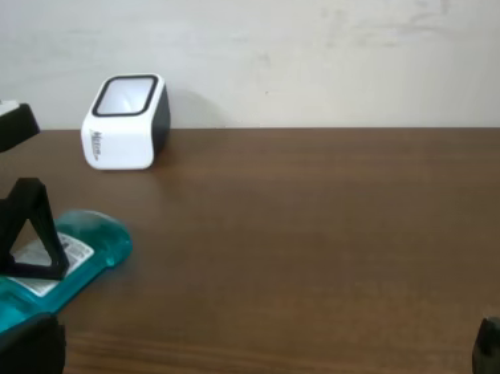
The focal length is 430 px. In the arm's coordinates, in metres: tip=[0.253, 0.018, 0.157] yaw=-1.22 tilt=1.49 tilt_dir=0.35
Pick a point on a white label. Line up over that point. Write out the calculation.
White label: at (33, 255)
Spot straight below the gripper: below the image
Offset right in the image ≈ -0.183 m
Offset up in the image ≈ 0.185 m
Image right, in the arm's axes = (cos(yaw), sin(yaw)) = (cos(-1.22), sin(-1.22)) = (0.344, -0.939)
Image up, in the arm's axes = (-sin(yaw), cos(yaw)) = (0.939, 0.344)
Move = offset right × image right + offset up × image up = -0.183 × (0.344, -0.939) + 0.185 × (0.939, 0.344) = (0.111, 0.235) m
New position = tip + move = (0.253, 0.018) + (0.111, 0.235) = (0.364, 0.253) m
Length of the move = √(0.111² + 0.235²) = 0.260 m
Lined up before moving (within 0.02 m)? 0.260 ≥ 0.02, so no
